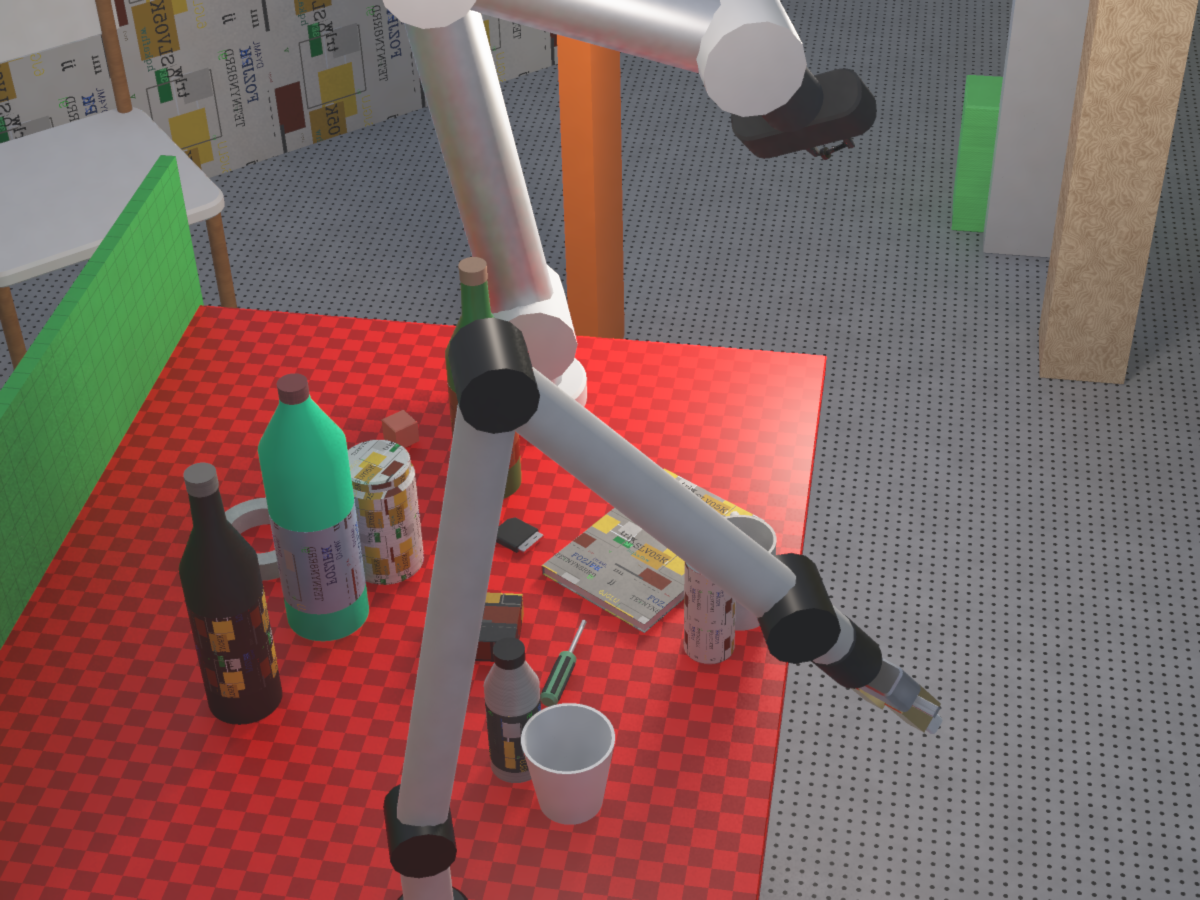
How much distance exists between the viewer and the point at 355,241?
396.0cm

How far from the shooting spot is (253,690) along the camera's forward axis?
6.164ft

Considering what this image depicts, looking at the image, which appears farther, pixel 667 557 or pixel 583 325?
pixel 583 325

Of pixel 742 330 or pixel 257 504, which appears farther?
pixel 742 330

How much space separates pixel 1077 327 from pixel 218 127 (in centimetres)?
190.0

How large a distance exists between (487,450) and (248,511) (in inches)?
33.69

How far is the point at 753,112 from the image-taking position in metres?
1.910

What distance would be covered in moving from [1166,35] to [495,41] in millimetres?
1804

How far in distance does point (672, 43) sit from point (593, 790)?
0.745 m

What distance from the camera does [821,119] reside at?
202.6cm

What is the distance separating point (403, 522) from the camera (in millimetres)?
2008

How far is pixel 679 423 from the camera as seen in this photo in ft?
7.439

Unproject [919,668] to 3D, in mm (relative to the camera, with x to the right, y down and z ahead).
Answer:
(504, 345, 2965)

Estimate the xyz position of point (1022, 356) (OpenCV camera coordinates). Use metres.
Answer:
(0.808, -0.179, 3.596)

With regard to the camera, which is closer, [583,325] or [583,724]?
[583,724]

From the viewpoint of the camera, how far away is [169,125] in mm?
4049

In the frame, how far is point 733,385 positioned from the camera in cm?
232.4
